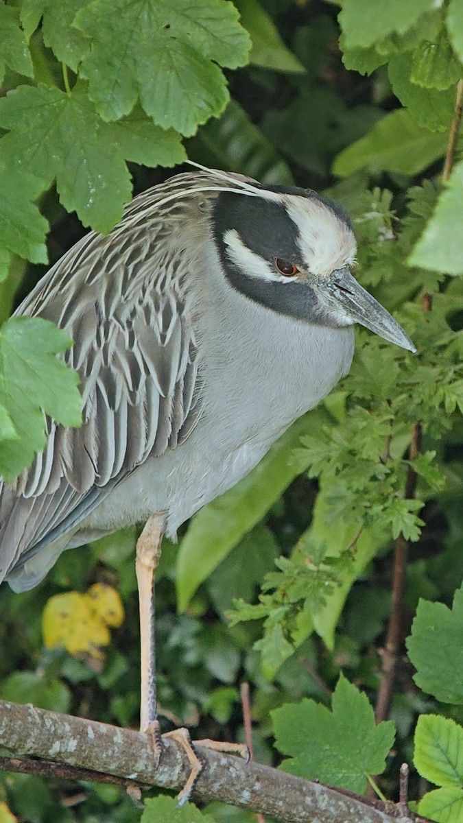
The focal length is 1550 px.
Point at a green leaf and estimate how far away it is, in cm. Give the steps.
Location: (237, 510)
Opposite edges: (178, 605), (322, 410)
Apparent span = sqrt((322 - 178)^2 + (605 - 410)^2) = 242 px
Real span: about 15.0 cm
Depth = focal length * real span / apparent span = 1550 * 15.0 / 242 = 96.1 cm
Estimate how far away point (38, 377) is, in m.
0.62
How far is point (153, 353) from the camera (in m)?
0.83
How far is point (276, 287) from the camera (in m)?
0.81
